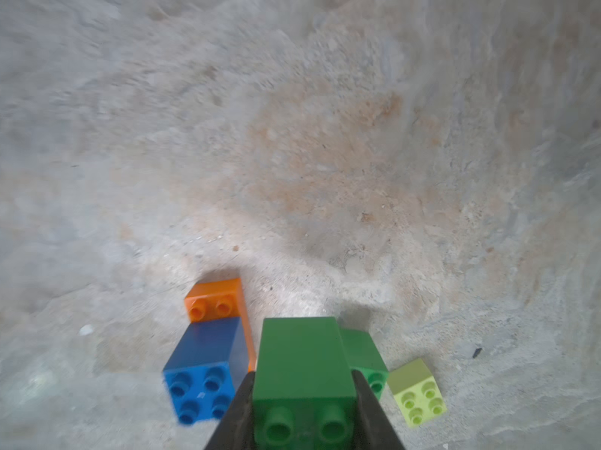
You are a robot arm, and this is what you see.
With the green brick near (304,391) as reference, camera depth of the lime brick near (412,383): farther.
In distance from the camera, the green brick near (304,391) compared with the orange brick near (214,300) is closer.
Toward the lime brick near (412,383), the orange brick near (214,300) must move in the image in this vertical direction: down.
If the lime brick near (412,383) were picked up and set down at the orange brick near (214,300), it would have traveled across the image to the left.
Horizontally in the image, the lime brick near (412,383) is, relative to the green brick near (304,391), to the right.
